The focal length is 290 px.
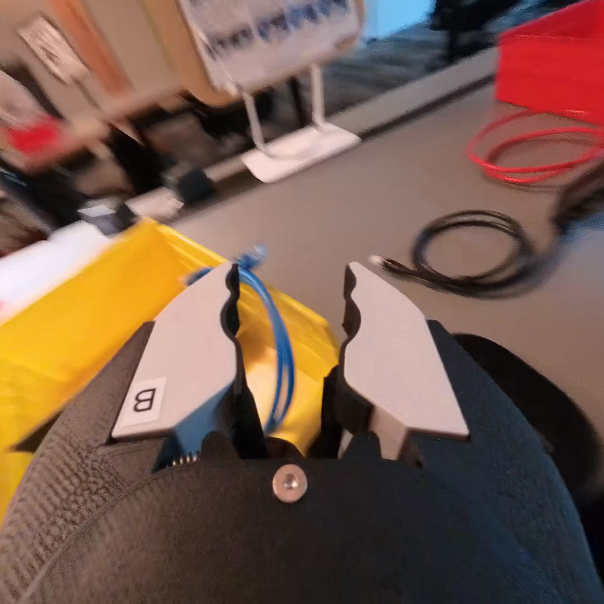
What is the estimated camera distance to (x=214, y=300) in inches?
3.90

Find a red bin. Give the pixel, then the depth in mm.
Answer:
[571, 53], 397 mm

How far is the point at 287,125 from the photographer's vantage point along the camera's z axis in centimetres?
272.3

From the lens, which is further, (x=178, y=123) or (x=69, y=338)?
(x=178, y=123)

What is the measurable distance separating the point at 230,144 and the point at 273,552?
3031mm

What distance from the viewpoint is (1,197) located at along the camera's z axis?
1.39 m

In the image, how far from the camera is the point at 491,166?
1.209ft

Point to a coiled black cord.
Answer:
(472, 252)

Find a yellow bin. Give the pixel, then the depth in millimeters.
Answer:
(62, 319), 308 millimeters

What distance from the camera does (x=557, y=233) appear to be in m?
0.31

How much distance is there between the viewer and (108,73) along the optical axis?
190.6 cm

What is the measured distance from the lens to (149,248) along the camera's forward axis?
343 millimetres

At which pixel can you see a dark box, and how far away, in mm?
(593, 186), 281 mm

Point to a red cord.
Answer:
[542,145]

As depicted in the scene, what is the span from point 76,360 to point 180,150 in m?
3.23

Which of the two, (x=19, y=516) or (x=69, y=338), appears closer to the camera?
(x=19, y=516)

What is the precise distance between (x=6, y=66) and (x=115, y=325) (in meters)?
2.63

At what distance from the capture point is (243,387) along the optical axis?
254 mm

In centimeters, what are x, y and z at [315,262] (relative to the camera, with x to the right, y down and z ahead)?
(1.5, -5.4, 37.4)

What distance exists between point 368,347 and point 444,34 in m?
4.89

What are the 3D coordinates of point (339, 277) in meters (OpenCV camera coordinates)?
(0.044, -0.033, 0.350)

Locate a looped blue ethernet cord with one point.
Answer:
(280, 344)

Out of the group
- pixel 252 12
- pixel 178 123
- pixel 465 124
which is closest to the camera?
pixel 252 12
